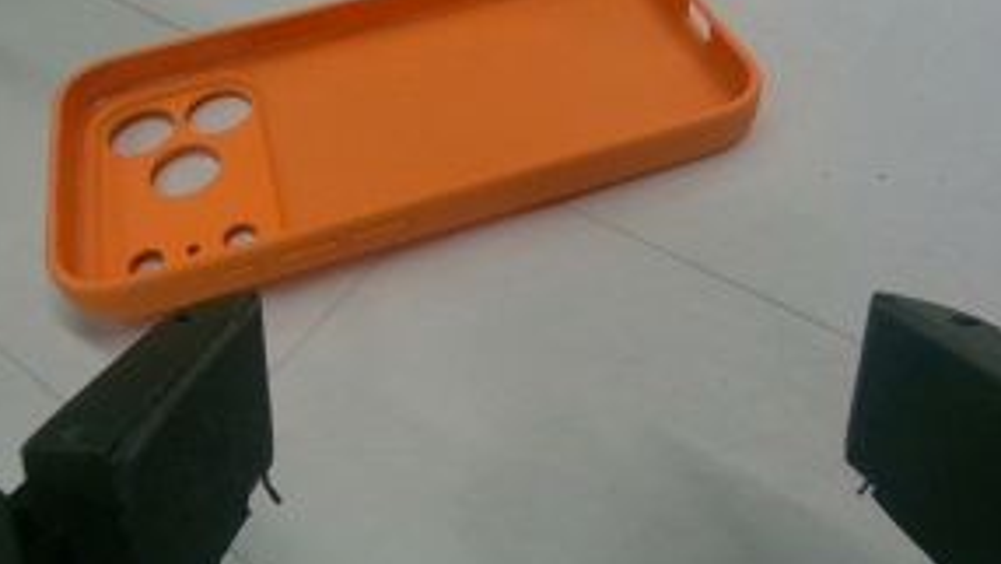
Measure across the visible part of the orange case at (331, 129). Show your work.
Physical size ≈ 15.6 cm
Opposite edges: (52, 208), (719, 21)
Size in pixels = √((719 - 52)² + (208 - 21)²) = 693 px
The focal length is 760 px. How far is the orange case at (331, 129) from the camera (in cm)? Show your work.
Depth = focal length · physical size / size in pixels = 760 · 15.6 / 693 = 17.1 cm
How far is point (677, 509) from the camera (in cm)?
12.4
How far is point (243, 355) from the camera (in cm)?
8.7
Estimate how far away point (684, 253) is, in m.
0.152
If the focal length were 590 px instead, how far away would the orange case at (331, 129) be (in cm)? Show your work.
Depth = focal length · physical size / size in pixels = 590 · 15.6 / 693 = 13.3 cm
